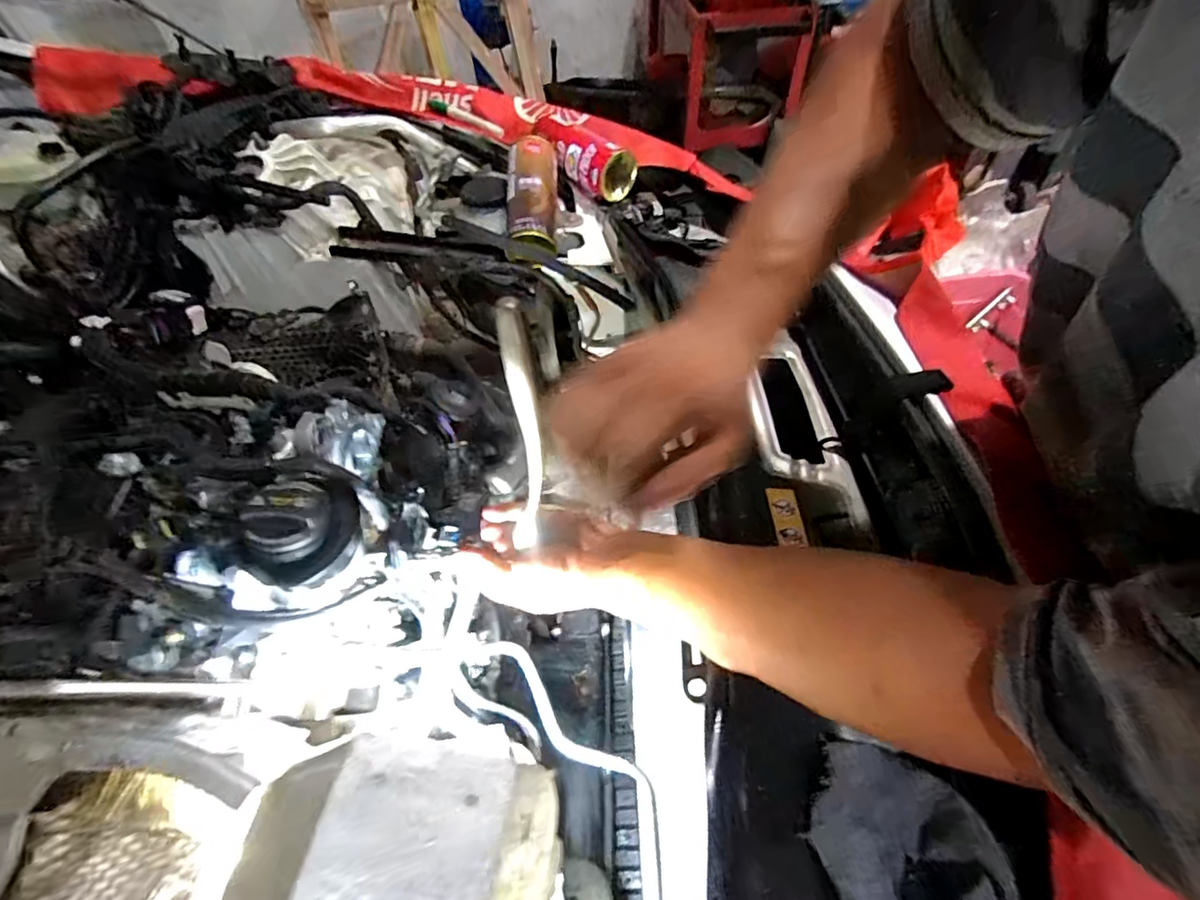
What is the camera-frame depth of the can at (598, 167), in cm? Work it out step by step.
Opposite edges: (559, 148), (634, 184)
Real size across the line of sight: about 11.4 cm
Size in pixels = sqrt((634 - 559)^2 + (184 - 148)^2) = 83 px
Focal length: about 550 px
Depth = focal length * real size / size in pixels = 550 * 11.4 / 83 = 75.5 cm
